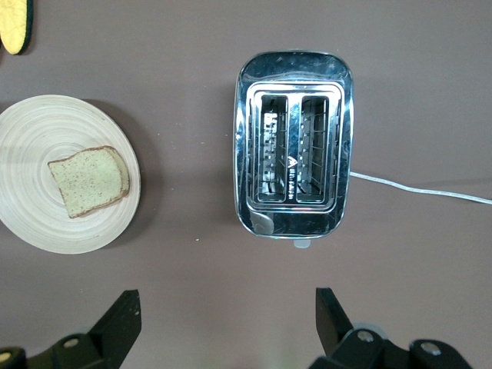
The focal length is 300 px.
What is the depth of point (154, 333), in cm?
64.6
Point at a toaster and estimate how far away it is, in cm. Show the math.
Pixel: (294, 111)
Opposite edges: (293, 51), (293, 238)
Span in pixels = 238 - 51 = 187 px
Real span: about 24.3 cm
Distance = focal length * real span / span in pixels = 300 * 24.3 / 187 = 39.0 cm
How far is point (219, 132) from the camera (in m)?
0.56
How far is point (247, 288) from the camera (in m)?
0.62
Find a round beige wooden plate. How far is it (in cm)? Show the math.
Pixel: (44, 128)
Opposite edges: (69, 97), (69, 253)
Span in pixels = 253 - 97 = 156 px
Real span: about 30.1 cm
Distance = focal length * real span / span in pixels = 300 * 30.1 / 156 = 57.9 cm
